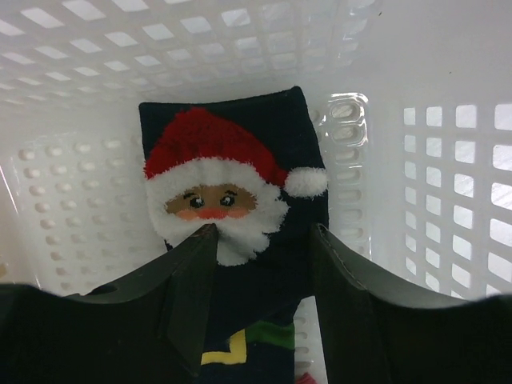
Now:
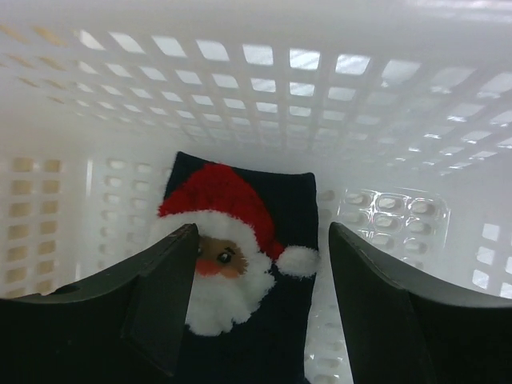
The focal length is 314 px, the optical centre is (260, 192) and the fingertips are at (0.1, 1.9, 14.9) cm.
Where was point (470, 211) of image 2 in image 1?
[389, 99]
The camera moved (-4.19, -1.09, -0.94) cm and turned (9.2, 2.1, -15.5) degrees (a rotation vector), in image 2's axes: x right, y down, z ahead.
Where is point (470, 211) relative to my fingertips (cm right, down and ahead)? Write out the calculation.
Match in image 1: (389, 99)
Lens distortion: small
Without the rotation = (389, 99) rotated by (-9.2, -2.1, 15.5) degrees = (386, 187)
Shift in x = 386 - 470 = -84 px
Pixels from centre = 386 - 260 = 126 px
Depth = (focal length × move right - pixels from centre × move ahead) / shift = (314 × (-4.19) - 126 × (-0.94)) / (-84) = (-1315.66 - (-118.44)) / (-84) = -1197.22 / (-84) = 14.3 cm
Right of the camera = (x - centre x) × depth / focal length = (470 - 260) × 14.3 / 314 = 9.6 cm
Down from the camera = (y - centre y) × depth / focal length = (211 - 192) × 14.3 / 314 = 0.9 cm
From the fingertips = (right, down, depth) - fingertips = (9.6, 0.9, 14.3) - (0.1, 1.9, 14.9) = (9.5, -1.0, -0.6) cm
Would closing now pinch that exact spot? no
